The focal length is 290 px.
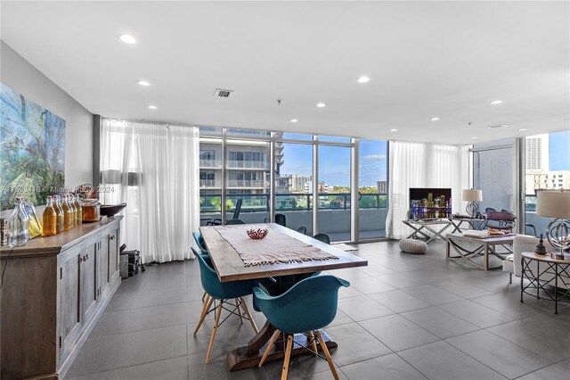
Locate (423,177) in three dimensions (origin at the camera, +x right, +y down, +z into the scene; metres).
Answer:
(3.62, -0.34, 7.48)

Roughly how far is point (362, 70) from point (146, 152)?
3.91m

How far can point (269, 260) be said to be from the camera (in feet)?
7.07

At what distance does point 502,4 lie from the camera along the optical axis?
1817 mm

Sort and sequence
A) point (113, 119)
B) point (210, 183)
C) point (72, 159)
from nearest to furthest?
point (72, 159), point (113, 119), point (210, 183)

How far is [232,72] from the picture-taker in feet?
9.62

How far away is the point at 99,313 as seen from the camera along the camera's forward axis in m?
2.98

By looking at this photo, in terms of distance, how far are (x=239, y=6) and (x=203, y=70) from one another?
1149 mm

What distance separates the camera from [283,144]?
627cm

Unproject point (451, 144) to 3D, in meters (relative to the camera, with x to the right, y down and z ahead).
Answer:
(4.44, -1.22, 7.61)

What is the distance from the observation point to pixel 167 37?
2.22m

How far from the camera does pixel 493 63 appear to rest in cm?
269

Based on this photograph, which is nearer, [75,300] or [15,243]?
[15,243]

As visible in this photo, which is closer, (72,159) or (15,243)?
(15,243)

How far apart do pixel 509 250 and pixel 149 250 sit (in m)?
6.85

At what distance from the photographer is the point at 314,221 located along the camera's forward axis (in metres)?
6.53

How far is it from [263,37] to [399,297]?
325 cm

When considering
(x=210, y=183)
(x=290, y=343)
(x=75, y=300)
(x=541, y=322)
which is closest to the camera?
(x=290, y=343)

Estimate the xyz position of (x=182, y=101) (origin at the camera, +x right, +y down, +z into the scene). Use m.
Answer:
(-1.40, -1.20, 3.88)

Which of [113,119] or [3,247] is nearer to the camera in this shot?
[3,247]

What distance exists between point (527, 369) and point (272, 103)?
12.2ft

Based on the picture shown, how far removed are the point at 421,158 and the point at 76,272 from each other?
7484 millimetres

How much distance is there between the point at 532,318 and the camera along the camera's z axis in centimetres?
296
